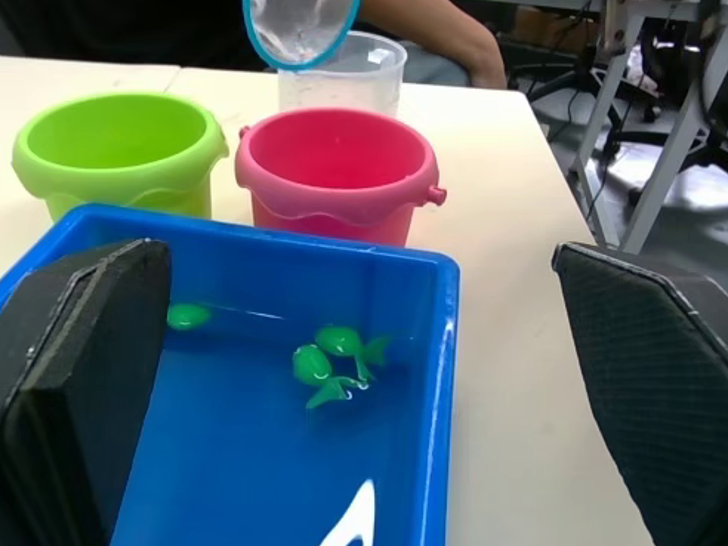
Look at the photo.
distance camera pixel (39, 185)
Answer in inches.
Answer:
~11.5 inches
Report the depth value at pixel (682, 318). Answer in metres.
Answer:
~0.069 metres
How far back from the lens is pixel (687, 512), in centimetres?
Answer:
~6.7 centimetres
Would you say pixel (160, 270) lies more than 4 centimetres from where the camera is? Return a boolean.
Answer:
True
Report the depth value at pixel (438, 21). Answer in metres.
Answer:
~0.871 metres
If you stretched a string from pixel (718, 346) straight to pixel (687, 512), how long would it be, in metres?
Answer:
~0.020 metres
